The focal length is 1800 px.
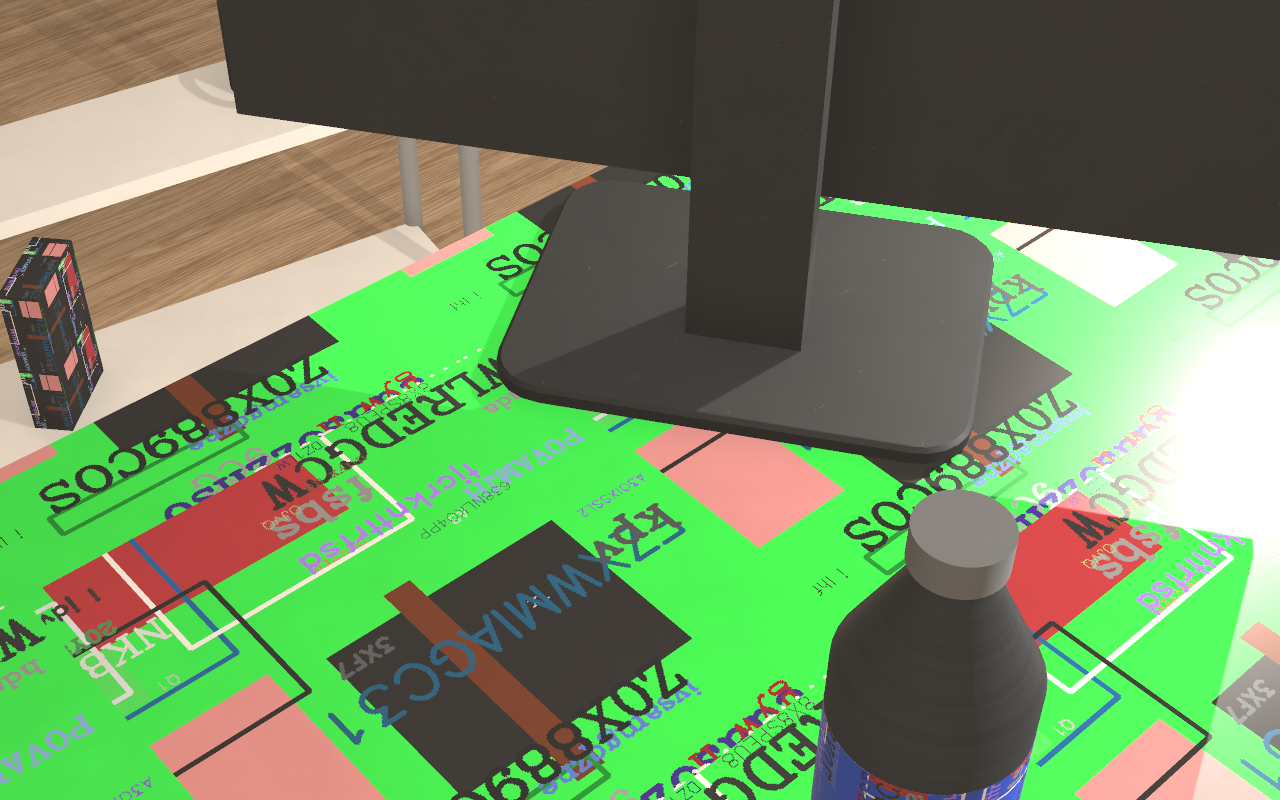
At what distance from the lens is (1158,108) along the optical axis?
745 millimetres

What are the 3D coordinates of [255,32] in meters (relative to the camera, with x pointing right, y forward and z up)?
(-0.175, 0.822, 0.167)

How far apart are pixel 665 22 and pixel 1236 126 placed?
0.791 feet

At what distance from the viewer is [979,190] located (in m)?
0.791

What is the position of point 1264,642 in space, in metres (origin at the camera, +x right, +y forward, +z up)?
(0.250, 0.723, -0.097)

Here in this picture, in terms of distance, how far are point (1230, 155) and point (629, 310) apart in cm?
27.9

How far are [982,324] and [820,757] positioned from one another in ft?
1.134

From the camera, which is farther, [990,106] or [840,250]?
[840,250]

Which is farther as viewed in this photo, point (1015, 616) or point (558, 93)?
point (558, 93)

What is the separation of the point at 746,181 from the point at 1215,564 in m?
0.256

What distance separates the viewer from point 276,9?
0.811 meters

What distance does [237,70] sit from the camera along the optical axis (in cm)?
83.8

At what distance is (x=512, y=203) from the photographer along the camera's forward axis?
211.4cm

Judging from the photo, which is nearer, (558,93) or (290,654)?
(290,654)

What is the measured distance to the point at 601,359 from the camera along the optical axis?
832mm

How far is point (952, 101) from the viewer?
0.765m

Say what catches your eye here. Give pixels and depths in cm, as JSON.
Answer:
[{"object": "bottle", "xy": [935, 669], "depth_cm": 50.7}]

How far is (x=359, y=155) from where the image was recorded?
218.3cm
